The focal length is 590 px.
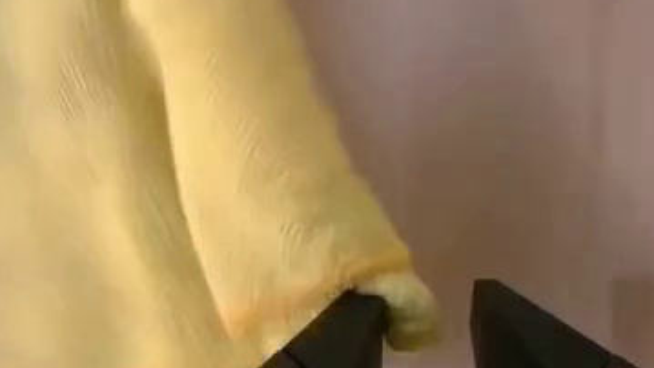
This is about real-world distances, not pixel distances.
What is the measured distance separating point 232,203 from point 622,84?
0.308ft

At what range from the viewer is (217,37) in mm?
106

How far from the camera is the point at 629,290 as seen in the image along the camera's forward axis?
0.131 metres

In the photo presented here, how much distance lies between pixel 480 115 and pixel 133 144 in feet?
0.258

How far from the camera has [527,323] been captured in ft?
0.268

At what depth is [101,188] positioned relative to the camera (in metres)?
0.136

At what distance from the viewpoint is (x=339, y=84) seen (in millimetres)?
143

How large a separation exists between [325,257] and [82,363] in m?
0.078

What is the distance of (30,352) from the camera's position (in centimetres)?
14.4

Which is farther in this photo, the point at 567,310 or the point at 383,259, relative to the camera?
the point at 567,310

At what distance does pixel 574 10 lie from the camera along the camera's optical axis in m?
0.135

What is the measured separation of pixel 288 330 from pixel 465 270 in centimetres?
5.4

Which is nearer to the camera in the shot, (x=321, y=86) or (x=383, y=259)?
(x=383, y=259)

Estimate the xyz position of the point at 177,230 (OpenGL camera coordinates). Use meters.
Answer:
(-0.032, -0.010, -0.132)

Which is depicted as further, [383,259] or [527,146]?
[527,146]

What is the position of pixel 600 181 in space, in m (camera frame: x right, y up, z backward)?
(0.064, 0.001, -0.133)

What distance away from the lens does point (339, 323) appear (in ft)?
0.274

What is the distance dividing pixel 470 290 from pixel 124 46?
3.75 inches

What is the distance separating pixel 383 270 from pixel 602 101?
74 millimetres

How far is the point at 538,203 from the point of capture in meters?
0.135

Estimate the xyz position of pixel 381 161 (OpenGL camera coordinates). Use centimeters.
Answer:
(1.3, 0.5, -14.1)
